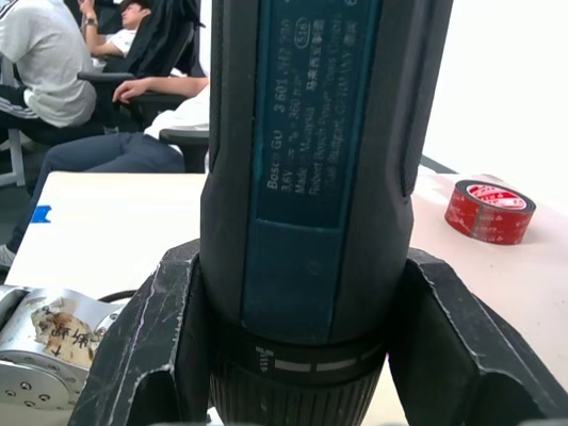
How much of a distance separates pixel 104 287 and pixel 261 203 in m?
0.359

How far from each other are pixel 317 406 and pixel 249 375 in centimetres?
1.3

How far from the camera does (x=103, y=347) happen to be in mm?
59

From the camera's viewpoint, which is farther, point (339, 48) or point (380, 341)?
point (380, 341)

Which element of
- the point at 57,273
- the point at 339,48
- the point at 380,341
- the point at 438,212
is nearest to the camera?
the point at 339,48

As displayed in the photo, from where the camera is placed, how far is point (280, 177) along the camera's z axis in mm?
60

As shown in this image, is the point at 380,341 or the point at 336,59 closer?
the point at 336,59

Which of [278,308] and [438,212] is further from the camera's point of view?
[438,212]

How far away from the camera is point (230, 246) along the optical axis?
0.216ft

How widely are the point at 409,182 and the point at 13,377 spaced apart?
23.7cm

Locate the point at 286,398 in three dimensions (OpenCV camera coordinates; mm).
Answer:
(0, 33, 75)

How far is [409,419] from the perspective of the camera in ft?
0.251

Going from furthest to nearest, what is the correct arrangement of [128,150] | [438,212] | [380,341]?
[128,150] > [438,212] > [380,341]

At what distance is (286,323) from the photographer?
0.221 feet

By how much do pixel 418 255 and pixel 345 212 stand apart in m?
0.027

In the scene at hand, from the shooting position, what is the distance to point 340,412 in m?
0.079

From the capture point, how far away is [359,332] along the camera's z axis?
70 millimetres

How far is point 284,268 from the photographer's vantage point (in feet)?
0.210

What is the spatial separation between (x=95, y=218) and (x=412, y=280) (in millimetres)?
470

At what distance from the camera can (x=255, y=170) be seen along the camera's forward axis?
0.198 ft

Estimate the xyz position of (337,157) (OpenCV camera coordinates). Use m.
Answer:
(0.007, -0.008, 0.058)

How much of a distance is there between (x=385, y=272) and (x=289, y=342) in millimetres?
19

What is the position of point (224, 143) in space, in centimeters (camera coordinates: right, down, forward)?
(-0.9, -1.0, 6.1)
